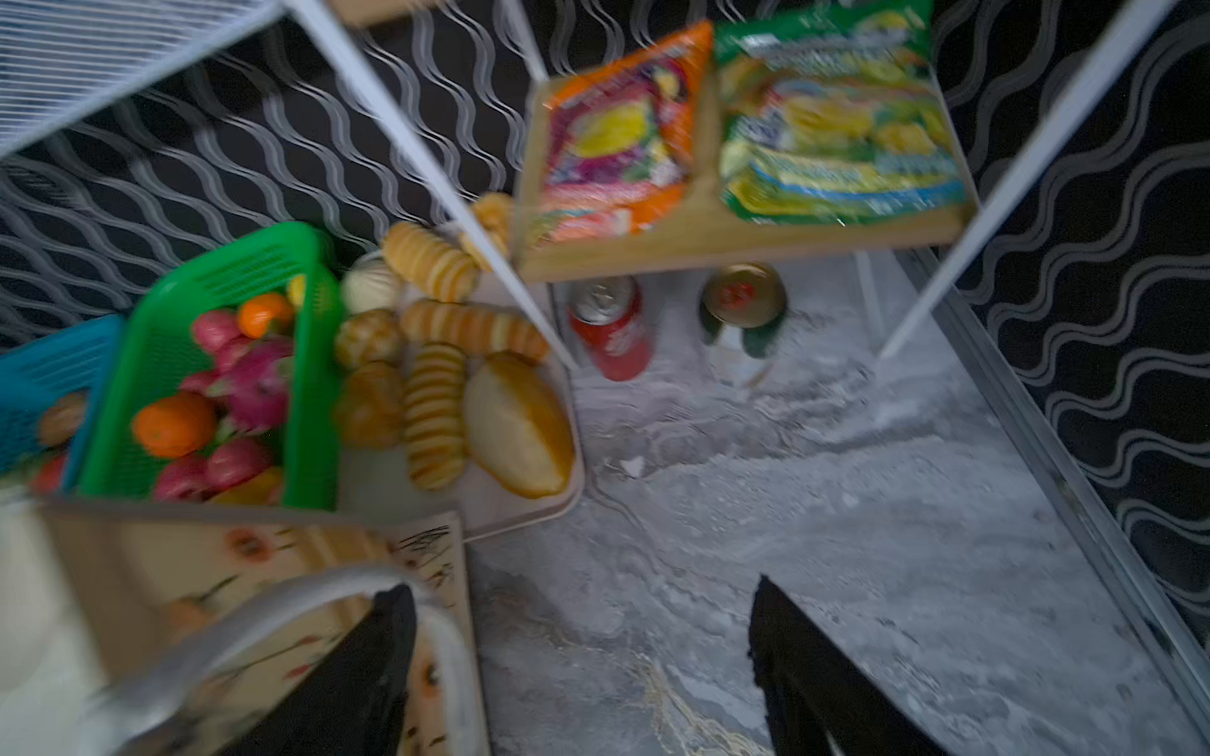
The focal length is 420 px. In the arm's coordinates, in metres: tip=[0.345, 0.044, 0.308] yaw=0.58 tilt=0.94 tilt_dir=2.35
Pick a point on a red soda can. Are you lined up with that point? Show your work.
Red soda can: pixel (612, 331)
Where the gripper would land if lowered straight down: (673, 589)
Error right in the picture ≈ -0.024 m
Error up in the picture ≈ 0.175 m
Picture right, in the arm's axes = (cos(yaw), sin(yaw)) = (cos(0.58), sin(0.58)) = (0.836, 0.548)
Picture up, in the arm's axes = (-sin(yaw), cos(yaw)) = (-0.548, 0.836)
Move = error right · picture right + error up · picture up = -0.024 · (0.836, 0.548) + 0.175 · (-0.548, 0.836) = (-0.116, 0.133) m
New position = tip + move = (0.345, 0.044) + (-0.116, 0.133) = (0.229, 0.177) m
Length of the move = √((-0.116)² + 0.133²) = 0.176 m
Lined up (within 0.02 m)? 0.176 ≥ 0.02, so no
